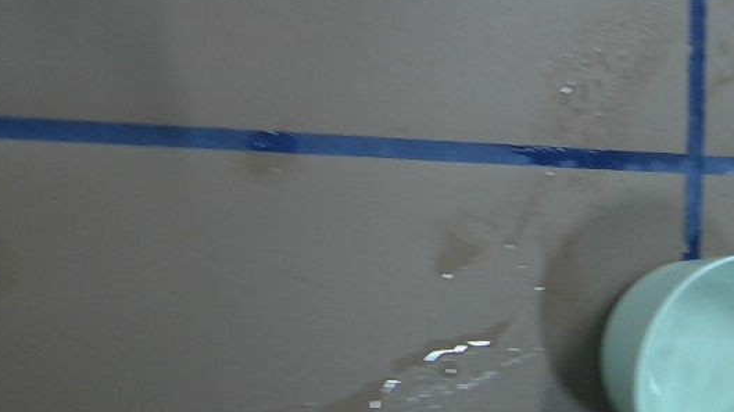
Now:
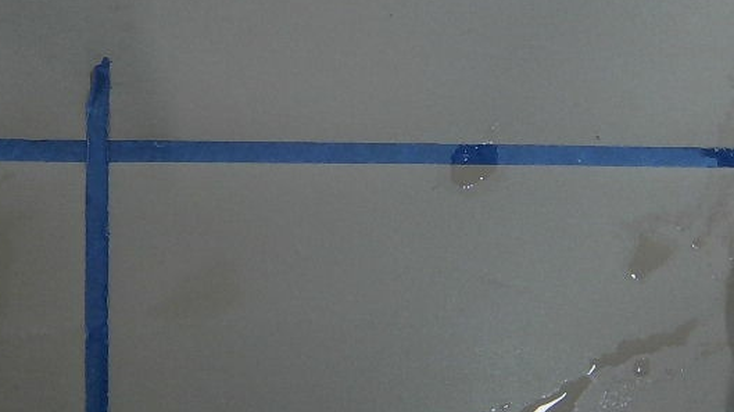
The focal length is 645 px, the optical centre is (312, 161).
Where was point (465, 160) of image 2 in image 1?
[261, 147]
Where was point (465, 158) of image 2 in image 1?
[261, 145]
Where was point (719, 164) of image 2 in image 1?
[531, 162]
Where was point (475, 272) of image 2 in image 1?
[272, 265]
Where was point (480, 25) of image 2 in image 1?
[282, 13]
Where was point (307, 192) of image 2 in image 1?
[94, 178]
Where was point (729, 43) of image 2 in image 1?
[543, 39]
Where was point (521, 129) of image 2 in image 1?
[323, 120]
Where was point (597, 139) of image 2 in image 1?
[403, 132]
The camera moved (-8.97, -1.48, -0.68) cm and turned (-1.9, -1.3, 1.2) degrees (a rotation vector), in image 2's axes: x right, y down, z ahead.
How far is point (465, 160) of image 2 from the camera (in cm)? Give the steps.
In image 1: (261, 147)
Lens distortion: small
Corrected for the turn = (261, 147) rotated by (1.9, 1.3, -1.2) degrees = (275, 127)
Shift in x = 275 − 465 = -190 px
Pixels from centre = 275 − 312 = -37 px
Depth = (focal length × move right − pixels from centre × move ahead) ÷ shift = (645 × (-8.97) − (-37) × (-0.68)) ÷ (-190) = (-5785.65 − 25.16) ÷ (-190) = -5810.81 ÷ (-190) = 30.6 cm
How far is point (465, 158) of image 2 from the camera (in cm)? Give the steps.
In image 1: (261, 145)
Lens distortion: small
Corrected for the turn = (261, 145) rotated by (1.9, 1.3, -1.2) degrees = (275, 125)
Shift in x = 275 − 465 = -190 px
Pixels from centre = 275 − 312 = -37 px
Depth = (focal length × move right − pixels from centre × move ahead) ÷ shift = (645 × (-8.97) − (-37) × (-0.68)) ÷ (-190) = (-5785.65 − 25.16) ÷ (-190) = -5810.81 ÷ (-190) = 30.6 cm
